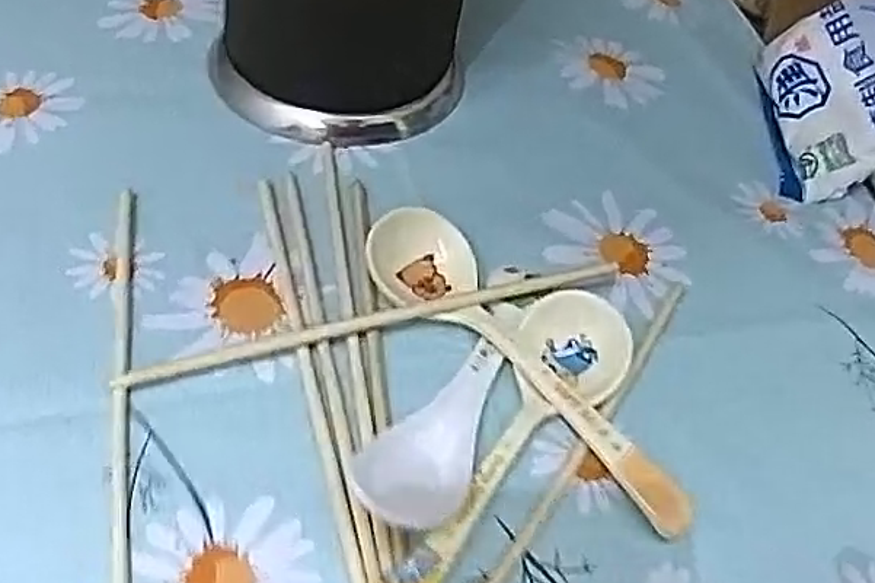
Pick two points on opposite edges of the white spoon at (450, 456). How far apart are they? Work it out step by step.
True span ≈ 3.1 cm
Opposite edges: (413, 411), (471, 481)
Span in the image = √((471 − 413)² + (481 − 411)²) = 91 px
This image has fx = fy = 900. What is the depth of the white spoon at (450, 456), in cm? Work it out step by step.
Depth = focal length × true span ÷ span in the image = 900 × 3.1 ÷ 91 = 30.7 cm
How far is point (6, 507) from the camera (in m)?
0.271
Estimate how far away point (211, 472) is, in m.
0.286
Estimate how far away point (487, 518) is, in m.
0.289
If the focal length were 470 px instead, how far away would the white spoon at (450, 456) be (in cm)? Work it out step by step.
Depth = focal length × true span ÷ span in the image = 470 × 3.1 ÷ 91 = 16.0 cm
